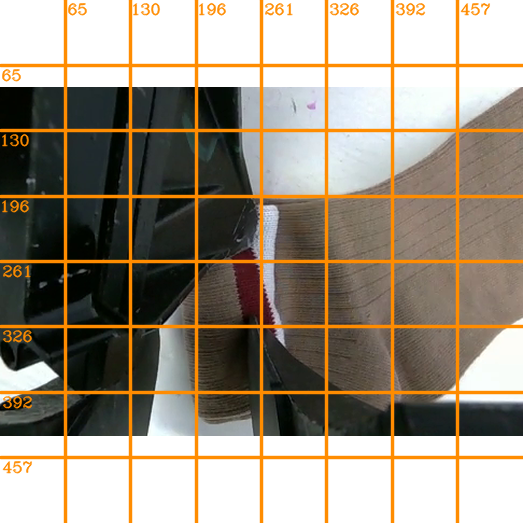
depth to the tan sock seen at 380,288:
16.3 cm
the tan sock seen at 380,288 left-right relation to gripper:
right
